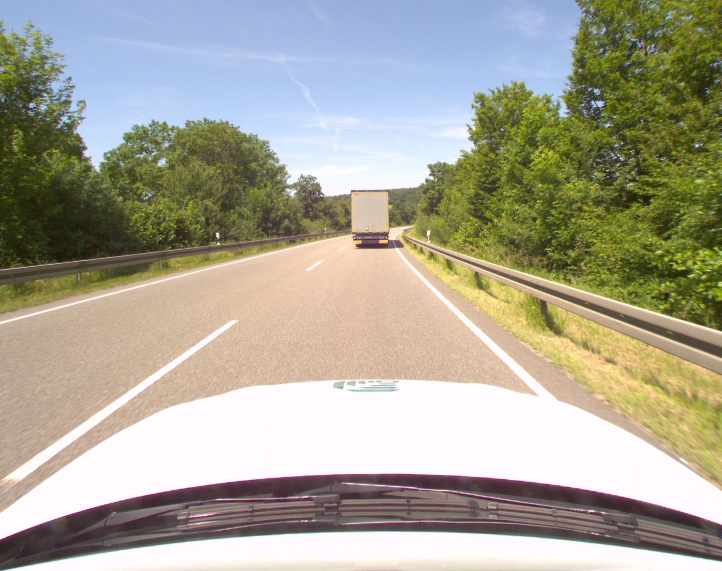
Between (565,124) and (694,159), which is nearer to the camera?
(694,159)

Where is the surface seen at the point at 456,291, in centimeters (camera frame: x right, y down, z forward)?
(221, 10, 956)

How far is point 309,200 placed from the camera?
72.7m

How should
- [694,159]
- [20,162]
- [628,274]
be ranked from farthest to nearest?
[20,162] > [628,274] > [694,159]

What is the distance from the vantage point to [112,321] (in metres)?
7.00

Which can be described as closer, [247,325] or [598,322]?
[598,322]

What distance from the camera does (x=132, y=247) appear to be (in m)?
16.3

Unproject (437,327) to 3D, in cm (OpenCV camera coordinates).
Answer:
(114, 59, 625)

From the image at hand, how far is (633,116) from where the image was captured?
12583mm

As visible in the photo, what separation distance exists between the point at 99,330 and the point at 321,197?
70.9 m

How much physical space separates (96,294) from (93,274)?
4117mm

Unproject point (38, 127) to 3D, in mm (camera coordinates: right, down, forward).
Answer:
(-11053, -5323, 13388)

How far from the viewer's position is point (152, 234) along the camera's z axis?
63.3 feet

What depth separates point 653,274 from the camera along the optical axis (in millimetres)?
7296

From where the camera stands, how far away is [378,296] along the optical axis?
9175 millimetres

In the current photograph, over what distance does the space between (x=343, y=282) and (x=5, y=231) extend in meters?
11.3

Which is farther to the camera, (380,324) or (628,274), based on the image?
(628,274)

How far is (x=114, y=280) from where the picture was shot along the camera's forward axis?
12575mm

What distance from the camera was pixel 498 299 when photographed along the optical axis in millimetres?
8616

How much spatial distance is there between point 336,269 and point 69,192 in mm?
9911

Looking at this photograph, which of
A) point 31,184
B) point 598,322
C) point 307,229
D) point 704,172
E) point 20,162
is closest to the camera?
point 598,322

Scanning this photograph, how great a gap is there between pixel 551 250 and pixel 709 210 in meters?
6.18

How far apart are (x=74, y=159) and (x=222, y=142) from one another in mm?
28570
